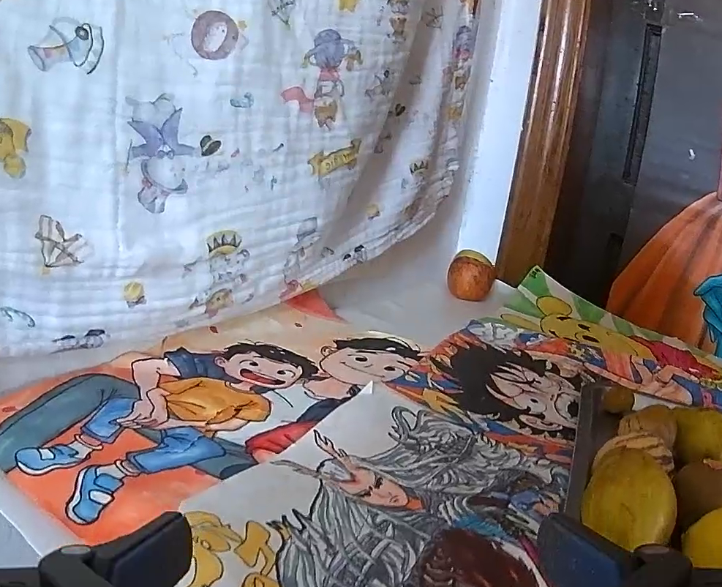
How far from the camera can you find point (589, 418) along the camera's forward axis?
1.282 ft

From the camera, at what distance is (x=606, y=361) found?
0.53 meters

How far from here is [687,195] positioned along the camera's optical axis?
85.0cm

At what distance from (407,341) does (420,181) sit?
0.19m

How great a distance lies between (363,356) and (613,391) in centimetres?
22.9

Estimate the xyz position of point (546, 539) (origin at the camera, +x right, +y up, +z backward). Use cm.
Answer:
(4.8, -6.1, -12.1)

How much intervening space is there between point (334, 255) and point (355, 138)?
12.0cm

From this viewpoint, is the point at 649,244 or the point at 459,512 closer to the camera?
the point at 459,512

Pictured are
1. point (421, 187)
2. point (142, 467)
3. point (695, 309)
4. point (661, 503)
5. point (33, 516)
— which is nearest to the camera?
point (33, 516)

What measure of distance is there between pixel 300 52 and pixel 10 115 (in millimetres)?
224

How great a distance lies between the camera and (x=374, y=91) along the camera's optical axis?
1.555 ft

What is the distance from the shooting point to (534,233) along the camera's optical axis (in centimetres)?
79.5

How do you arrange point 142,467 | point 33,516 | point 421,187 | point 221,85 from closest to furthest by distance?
point 33,516 < point 142,467 < point 221,85 < point 421,187

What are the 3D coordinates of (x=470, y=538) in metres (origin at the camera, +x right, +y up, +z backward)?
(0.053, -0.116, -0.238)

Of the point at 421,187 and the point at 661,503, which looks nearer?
the point at 661,503

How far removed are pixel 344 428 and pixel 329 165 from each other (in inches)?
9.08

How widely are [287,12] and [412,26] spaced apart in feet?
0.58

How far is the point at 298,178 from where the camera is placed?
0.43 meters

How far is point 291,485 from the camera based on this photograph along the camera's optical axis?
0.866ft

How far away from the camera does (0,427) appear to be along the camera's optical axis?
250 mm

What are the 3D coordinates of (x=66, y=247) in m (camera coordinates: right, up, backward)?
(-0.165, 0.031, -0.275)

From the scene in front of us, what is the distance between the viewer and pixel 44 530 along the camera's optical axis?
197 millimetres
